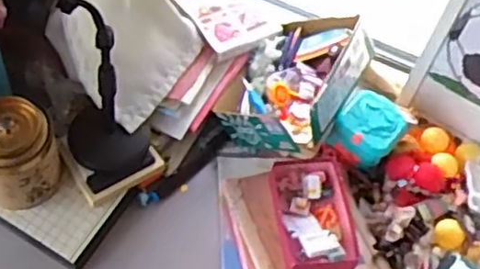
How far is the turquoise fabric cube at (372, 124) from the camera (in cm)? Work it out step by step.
Edges: (389, 99), (346, 156)
True size: about 10.0 cm
Apparent size = sqrt((389 - 346)^2 + (156 - 99)^2) = 71 px
Focal length: about 660 px
Distance from the camera = focal length * true size / apparent size = 660 * 10.0 / 71 = 93.0 cm
